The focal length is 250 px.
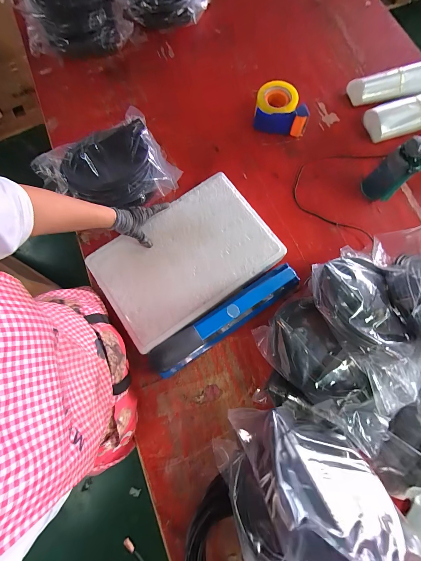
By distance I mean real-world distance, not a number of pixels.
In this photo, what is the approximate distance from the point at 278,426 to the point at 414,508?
0.37 meters

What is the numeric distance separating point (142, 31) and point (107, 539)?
1847 mm

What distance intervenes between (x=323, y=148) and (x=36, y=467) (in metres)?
0.87

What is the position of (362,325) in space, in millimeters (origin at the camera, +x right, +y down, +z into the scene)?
(291, 86, 485)

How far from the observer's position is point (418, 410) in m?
0.52

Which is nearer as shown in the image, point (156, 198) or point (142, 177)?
point (142, 177)

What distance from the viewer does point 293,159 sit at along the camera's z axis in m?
0.69

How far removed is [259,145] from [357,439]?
755 millimetres

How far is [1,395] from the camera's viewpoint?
0.729ft

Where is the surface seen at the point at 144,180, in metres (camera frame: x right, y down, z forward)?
(-0.162, -0.245, 0.597)

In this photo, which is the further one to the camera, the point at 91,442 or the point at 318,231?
the point at 318,231

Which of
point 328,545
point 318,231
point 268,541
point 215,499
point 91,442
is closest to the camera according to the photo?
point 91,442

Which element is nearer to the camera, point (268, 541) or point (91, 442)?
point (91, 442)

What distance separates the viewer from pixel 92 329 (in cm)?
45.4

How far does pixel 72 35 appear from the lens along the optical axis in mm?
729

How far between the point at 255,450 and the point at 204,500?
0.20m

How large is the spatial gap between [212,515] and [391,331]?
1.679ft

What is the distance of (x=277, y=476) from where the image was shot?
0.41 metres

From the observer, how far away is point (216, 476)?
0.55 m

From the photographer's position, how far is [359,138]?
69.7 centimetres

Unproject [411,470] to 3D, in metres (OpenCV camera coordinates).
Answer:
(0.393, 0.371, 0.501)

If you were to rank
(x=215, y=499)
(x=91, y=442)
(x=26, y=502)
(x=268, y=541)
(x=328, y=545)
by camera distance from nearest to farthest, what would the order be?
1. (x=26, y=502)
2. (x=91, y=442)
3. (x=328, y=545)
4. (x=268, y=541)
5. (x=215, y=499)

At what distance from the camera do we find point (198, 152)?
801mm
